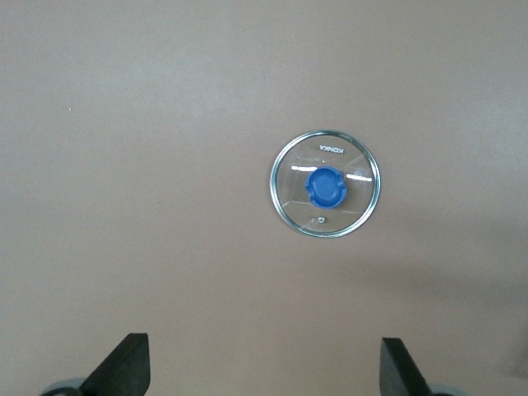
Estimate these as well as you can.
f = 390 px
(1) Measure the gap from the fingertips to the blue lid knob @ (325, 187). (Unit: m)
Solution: 0.420 m
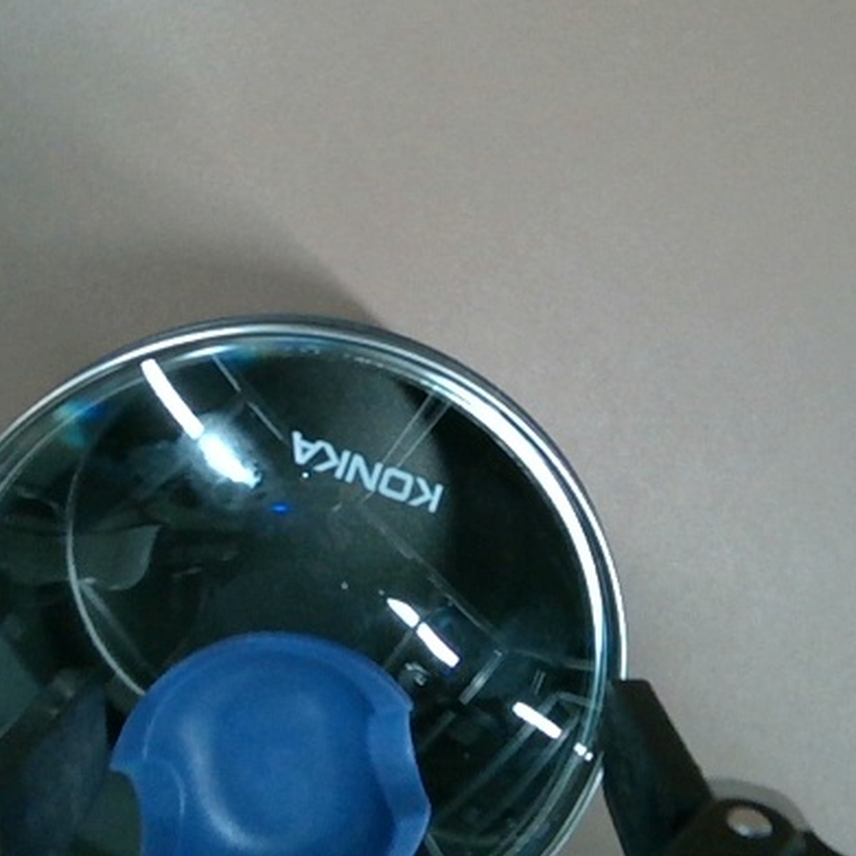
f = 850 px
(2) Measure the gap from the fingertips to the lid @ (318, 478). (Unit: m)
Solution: 0.085 m
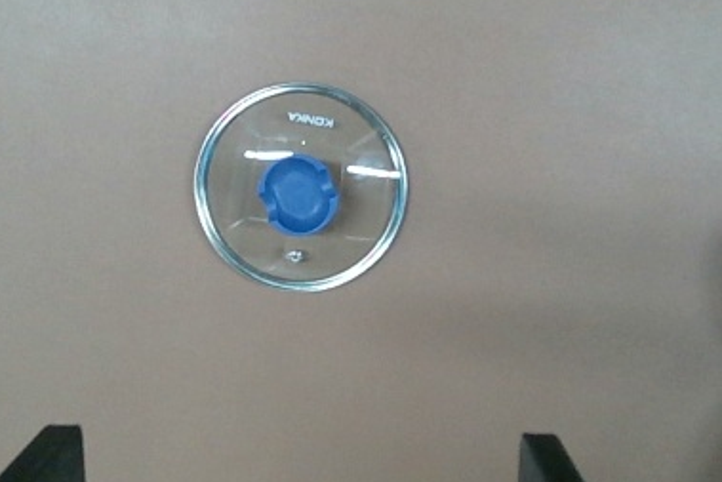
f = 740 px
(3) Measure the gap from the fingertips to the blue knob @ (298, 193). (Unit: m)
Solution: 0.393 m
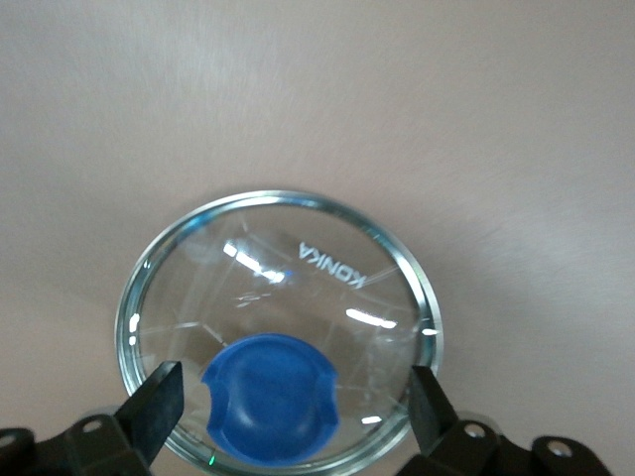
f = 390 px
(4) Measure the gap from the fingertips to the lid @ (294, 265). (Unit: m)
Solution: 0.062 m
